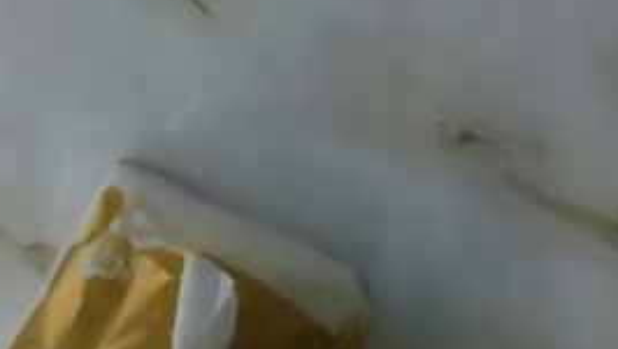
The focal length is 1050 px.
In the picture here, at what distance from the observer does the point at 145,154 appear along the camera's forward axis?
33.1 centimetres

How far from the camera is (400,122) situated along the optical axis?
1.085 feet

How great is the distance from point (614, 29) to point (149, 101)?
0.143 m

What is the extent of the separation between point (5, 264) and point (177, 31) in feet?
0.312

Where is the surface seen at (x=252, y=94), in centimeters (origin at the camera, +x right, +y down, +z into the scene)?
(-1.8, -2.5, 32.8)

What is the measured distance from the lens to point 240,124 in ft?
1.081

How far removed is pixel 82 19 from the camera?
322 millimetres

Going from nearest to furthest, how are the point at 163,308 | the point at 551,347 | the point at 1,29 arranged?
the point at 163,308 → the point at 1,29 → the point at 551,347

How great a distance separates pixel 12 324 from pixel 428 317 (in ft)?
0.442

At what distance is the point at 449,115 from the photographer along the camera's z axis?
13.03 inches

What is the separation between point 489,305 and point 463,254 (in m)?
0.018

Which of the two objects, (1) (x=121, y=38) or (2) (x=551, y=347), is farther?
(2) (x=551, y=347)

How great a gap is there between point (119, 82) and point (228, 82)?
0.114ft

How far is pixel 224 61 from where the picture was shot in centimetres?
32.6

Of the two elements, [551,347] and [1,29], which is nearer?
[1,29]

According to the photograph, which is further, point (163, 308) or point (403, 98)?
point (403, 98)

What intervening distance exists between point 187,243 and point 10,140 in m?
0.080

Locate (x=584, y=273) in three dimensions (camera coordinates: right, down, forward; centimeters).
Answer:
(8.5, 3.0, 34.2)

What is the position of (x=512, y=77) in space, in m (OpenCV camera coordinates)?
(0.062, -0.030, 0.329)

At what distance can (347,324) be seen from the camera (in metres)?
0.293

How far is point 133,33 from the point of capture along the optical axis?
0.323 meters

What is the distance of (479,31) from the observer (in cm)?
32.6

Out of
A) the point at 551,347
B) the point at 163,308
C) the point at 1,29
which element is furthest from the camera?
the point at 551,347
